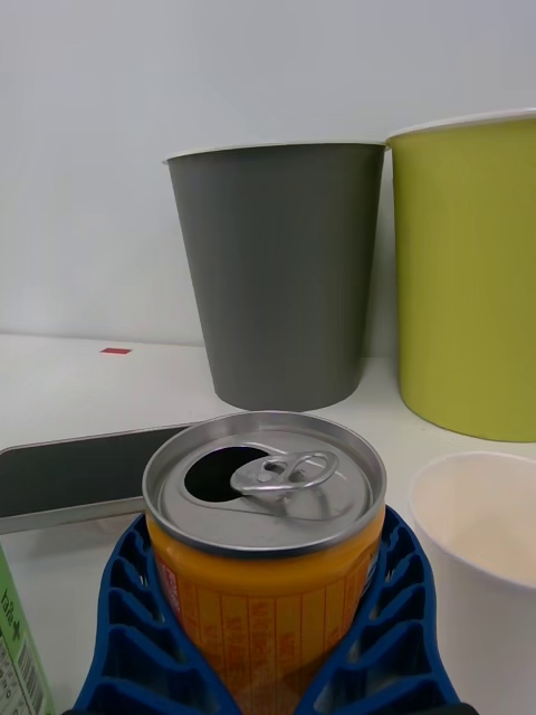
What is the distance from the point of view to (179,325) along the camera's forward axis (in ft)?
2.06

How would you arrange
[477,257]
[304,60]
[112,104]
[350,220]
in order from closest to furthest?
1. [477,257]
2. [350,220]
3. [304,60]
4. [112,104]

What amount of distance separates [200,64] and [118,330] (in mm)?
371

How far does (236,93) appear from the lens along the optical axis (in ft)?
1.58

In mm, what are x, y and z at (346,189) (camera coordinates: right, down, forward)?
(62, -131, 339)

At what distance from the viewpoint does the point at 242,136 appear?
0.50 metres

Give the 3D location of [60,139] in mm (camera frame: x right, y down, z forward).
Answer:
(-271, -289, 571)

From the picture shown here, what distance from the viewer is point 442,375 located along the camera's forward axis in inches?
13.94

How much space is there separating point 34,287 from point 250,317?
0.47 meters

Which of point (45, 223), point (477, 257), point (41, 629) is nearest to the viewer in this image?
point (41, 629)

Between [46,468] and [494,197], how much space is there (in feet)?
1.10

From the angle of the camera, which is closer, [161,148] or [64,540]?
[64,540]

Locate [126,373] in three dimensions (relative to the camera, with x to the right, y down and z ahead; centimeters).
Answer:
(-17.1, 1.9, 53.5)

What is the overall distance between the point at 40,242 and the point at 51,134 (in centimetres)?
15.2

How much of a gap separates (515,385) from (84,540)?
31.7 cm

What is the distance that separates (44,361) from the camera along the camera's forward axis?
59.4 cm

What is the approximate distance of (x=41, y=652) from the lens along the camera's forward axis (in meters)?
0.20

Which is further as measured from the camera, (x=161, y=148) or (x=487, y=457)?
(x=161, y=148)

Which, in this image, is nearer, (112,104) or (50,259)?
(112,104)

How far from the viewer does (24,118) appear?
22.63 inches

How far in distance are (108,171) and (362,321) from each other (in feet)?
1.28

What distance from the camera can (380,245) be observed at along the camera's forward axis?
48.1cm

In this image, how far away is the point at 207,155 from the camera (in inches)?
12.92
